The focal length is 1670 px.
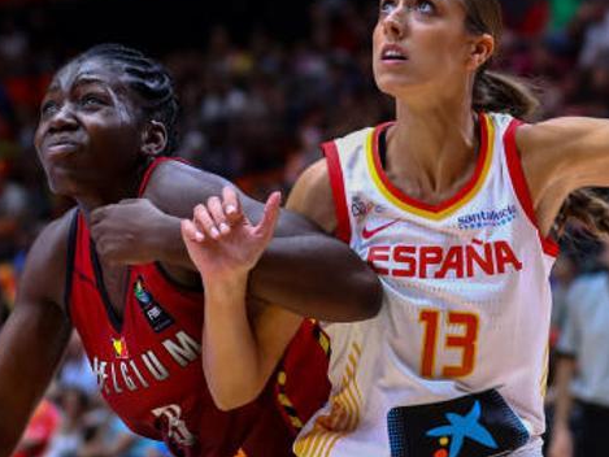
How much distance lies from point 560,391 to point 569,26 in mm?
6734

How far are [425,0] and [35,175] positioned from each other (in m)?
12.5

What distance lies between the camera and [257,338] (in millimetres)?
3331

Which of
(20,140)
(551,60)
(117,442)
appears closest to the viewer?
(117,442)

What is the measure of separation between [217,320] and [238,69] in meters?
12.9

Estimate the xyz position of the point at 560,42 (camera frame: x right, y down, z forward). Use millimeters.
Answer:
(2114, -1541, 13740)

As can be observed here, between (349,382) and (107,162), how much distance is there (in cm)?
68

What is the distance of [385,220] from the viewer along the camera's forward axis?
340 centimetres

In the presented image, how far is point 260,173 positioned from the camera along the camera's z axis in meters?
14.2

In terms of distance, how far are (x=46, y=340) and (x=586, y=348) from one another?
13.9 ft

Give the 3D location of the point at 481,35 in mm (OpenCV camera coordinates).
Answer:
(375, -410, 3538)

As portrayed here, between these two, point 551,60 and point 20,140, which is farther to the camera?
point 20,140

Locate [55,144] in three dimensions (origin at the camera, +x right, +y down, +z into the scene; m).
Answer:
(-0.51, -0.17, 3.46)

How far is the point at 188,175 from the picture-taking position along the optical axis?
3.47 m

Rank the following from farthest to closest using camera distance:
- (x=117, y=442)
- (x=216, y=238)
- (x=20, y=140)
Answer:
(x=20, y=140) > (x=117, y=442) > (x=216, y=238)

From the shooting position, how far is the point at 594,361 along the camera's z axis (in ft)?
24.6

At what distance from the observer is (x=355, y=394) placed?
3.39 metres

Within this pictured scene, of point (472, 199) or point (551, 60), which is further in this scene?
point (551, 60)

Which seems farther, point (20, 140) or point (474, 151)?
point (20, 140)

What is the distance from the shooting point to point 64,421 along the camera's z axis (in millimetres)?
10286

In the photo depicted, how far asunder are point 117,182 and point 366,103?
967 cm

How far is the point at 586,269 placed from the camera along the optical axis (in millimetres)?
8326

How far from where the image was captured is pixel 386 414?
10.9ft
